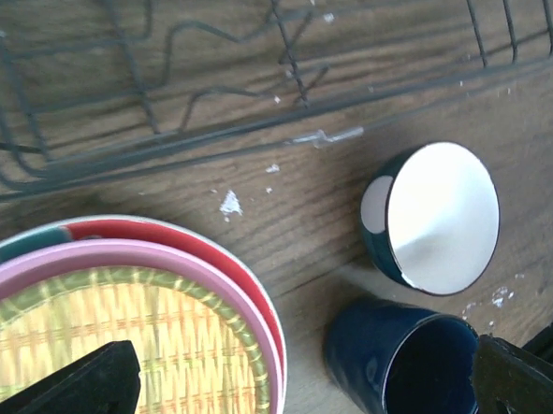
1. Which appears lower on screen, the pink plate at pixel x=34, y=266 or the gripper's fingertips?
The gripper's fingertips
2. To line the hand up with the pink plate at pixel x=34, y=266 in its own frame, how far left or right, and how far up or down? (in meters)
left by 0.136; down by 0.023
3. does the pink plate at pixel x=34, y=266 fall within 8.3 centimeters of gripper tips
No
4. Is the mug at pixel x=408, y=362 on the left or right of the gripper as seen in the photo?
right
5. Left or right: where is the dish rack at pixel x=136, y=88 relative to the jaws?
left
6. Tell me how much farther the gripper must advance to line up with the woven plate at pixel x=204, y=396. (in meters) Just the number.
0.090
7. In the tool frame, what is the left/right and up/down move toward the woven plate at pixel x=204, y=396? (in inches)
left by 2.4; down by 4.7
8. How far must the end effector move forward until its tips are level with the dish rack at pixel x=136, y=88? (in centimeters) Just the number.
18.4
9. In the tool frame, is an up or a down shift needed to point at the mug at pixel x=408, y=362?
down
